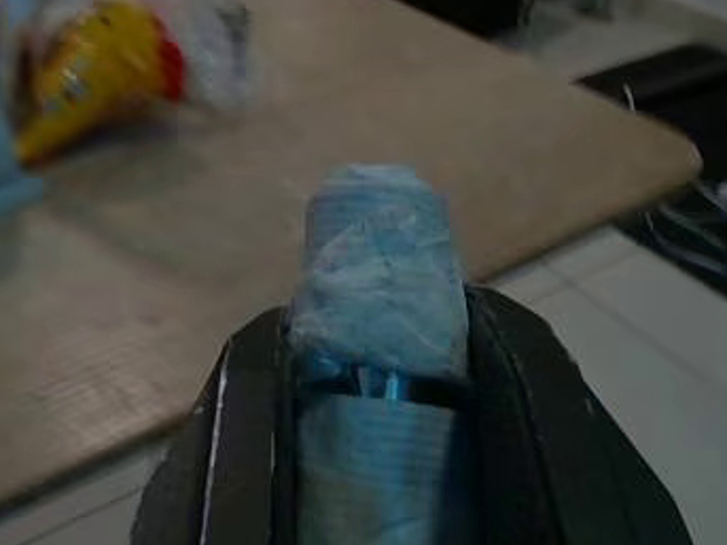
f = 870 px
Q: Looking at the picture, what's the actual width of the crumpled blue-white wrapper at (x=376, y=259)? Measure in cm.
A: 1.9 cm
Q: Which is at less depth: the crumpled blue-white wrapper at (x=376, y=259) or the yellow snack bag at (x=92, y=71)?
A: Going with the crumpled blue-white wrapper.
